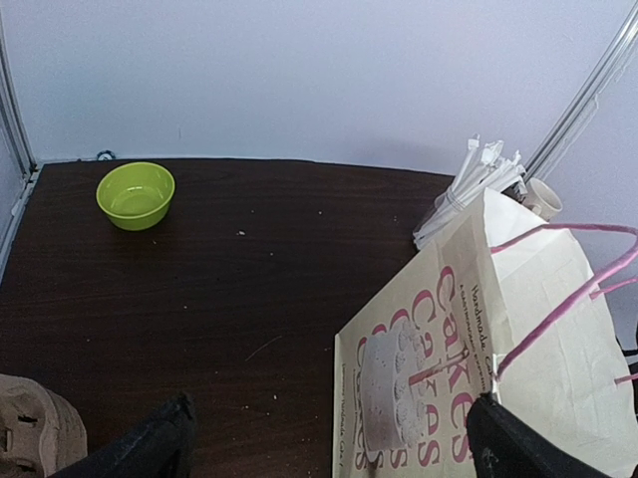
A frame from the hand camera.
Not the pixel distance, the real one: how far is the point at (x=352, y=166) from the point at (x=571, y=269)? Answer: 48.7 cm
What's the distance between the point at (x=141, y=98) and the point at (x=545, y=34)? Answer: 78.0 cm
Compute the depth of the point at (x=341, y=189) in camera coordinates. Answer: 60.3 cm
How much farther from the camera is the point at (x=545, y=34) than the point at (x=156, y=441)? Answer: 42.4 cm
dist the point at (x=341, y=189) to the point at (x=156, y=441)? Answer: 56.1 cm
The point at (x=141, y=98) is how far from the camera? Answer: 44.7 cm
